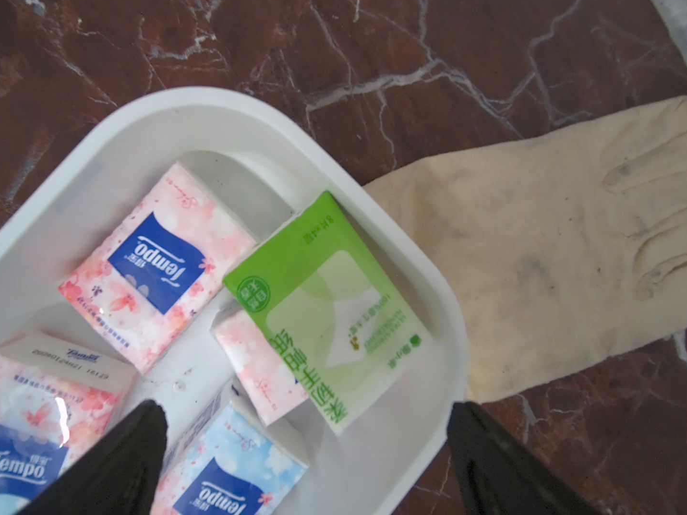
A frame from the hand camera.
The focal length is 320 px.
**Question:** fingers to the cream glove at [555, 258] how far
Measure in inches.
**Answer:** 7.2 inches

